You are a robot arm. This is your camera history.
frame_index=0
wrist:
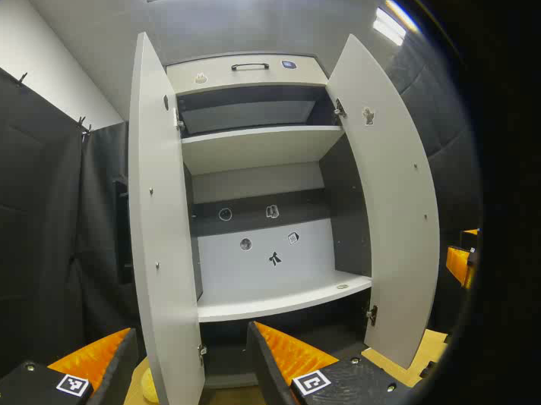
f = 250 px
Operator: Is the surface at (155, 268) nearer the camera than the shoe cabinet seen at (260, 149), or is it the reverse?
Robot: The surface at (155, 268)
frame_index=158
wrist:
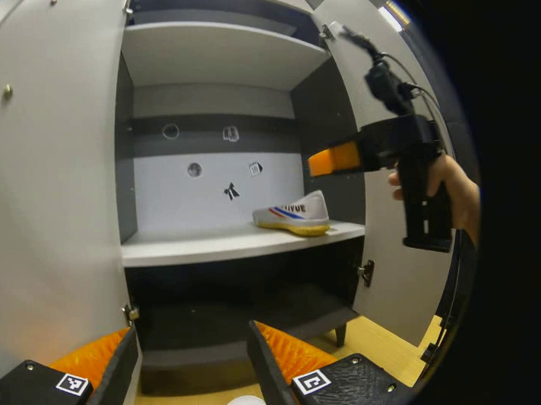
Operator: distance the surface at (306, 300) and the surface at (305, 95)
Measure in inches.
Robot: 22.7 inches
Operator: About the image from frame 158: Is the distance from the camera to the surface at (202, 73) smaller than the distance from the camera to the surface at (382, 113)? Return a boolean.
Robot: False
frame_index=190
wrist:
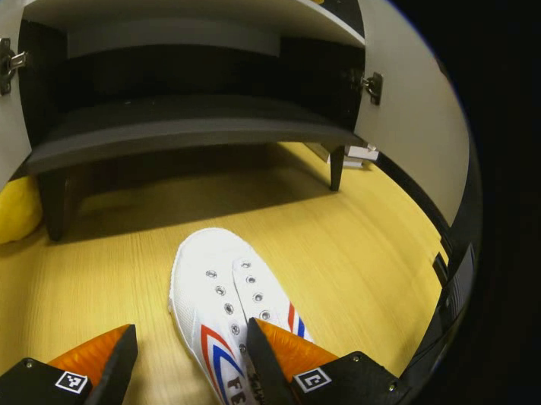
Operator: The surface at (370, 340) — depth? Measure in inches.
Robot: 8.0 inches
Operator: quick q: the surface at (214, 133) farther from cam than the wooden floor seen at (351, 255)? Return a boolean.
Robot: False
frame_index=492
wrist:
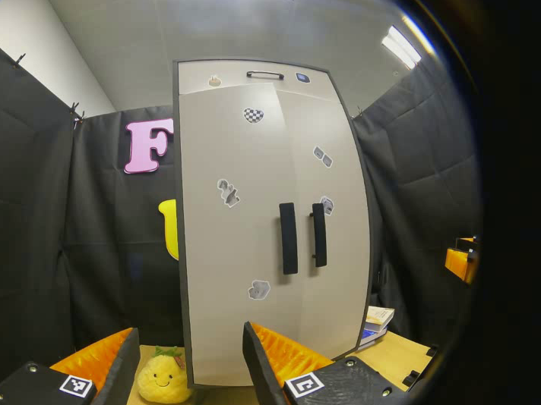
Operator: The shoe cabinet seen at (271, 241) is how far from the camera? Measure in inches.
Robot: 19.1 inches
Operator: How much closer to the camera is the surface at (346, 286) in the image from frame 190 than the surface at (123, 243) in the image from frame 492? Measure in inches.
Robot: 31.1 inches
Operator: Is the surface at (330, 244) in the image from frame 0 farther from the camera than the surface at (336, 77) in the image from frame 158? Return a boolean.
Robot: True
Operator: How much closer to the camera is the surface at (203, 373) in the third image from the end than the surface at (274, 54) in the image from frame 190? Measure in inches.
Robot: 2.5 inches
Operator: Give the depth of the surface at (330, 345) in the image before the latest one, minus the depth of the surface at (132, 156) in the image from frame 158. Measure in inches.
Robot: -11.3 inches
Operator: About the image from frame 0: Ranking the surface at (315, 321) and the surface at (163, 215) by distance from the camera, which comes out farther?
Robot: The surface at (315, 321)
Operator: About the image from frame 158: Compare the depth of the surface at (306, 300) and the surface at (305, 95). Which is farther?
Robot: The surface at (305, 95)
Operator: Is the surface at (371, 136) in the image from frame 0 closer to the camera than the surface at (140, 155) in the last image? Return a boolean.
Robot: True
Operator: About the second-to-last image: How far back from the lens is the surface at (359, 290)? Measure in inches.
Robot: 10.0 inches
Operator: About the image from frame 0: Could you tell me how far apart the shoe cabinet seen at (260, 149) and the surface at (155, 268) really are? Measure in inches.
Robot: 20.1 inches
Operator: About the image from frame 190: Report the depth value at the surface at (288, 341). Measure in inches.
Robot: 4.5 inches
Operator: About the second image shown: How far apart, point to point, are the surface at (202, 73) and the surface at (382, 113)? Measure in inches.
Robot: 17.1 inches
